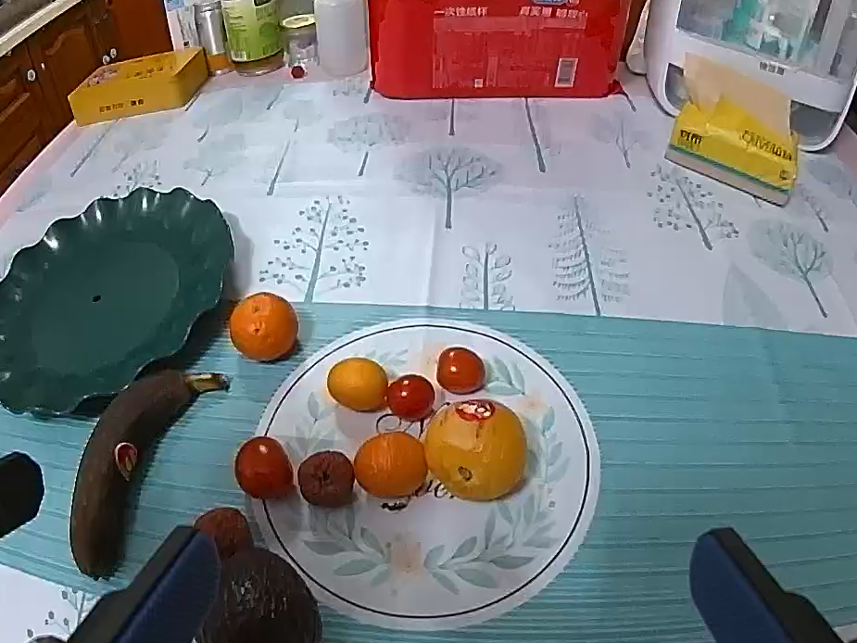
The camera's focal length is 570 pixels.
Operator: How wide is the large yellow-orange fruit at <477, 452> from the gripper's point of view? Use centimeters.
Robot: approximately 5.2 cm
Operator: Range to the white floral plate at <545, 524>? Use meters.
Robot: approximately 0.298 m
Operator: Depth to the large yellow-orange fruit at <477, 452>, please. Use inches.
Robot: approximately 10.8 in
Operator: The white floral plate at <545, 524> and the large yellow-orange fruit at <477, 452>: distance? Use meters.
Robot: approximately 0.063 m
